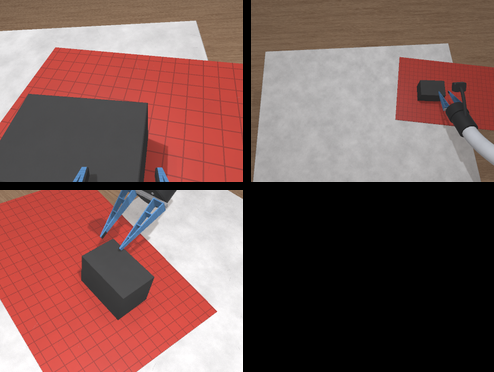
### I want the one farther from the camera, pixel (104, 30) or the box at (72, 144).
pixel (104, 30)

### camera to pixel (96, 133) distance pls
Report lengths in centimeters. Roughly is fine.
13 centimetres

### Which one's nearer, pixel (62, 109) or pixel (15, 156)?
pixel (15, 156)

